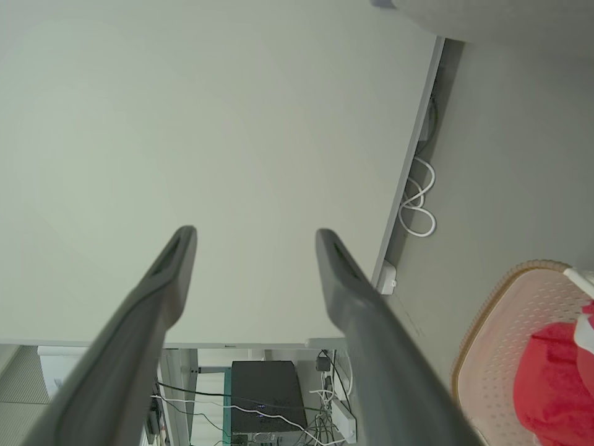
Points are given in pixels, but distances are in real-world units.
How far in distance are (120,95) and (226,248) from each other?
0.43 m

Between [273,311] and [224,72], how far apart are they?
2.215 ft

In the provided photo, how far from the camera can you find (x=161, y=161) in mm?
664

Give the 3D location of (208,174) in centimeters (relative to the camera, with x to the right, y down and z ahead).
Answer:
(-21.1, -11.4, 69.9)

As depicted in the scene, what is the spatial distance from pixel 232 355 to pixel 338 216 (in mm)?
2137

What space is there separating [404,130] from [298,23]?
0.34 metres

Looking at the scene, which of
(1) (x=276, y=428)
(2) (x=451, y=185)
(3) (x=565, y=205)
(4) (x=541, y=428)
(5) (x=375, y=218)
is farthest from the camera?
(1) (x=276, y=428)

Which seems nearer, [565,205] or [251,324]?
[565,205]

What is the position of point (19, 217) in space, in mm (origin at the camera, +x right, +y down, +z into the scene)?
(-681, -13, 653)

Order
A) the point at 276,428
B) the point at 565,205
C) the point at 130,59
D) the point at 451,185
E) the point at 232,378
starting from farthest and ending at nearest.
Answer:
the point at 232,378 → the point at 276,428 → the point at 451,185 → the point at 130,59 → the point at 565,205

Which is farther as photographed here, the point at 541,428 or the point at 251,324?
the point at 251,324

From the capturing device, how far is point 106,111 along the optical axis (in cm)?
59.2

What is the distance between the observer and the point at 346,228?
836 millimetres

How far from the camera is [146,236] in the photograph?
742mm

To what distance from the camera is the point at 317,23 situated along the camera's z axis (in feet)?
1.97

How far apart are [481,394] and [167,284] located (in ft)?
1.88

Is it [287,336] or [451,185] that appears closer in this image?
[451,185]

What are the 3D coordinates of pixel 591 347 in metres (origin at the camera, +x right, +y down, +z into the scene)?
(0.283, 0.120, 0.309)

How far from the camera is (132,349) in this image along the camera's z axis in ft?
0.20

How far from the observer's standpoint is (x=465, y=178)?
69.3 cm

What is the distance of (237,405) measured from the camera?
66.33 inches

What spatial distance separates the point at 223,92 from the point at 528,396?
0.71 meters

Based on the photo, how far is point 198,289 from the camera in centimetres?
84.5
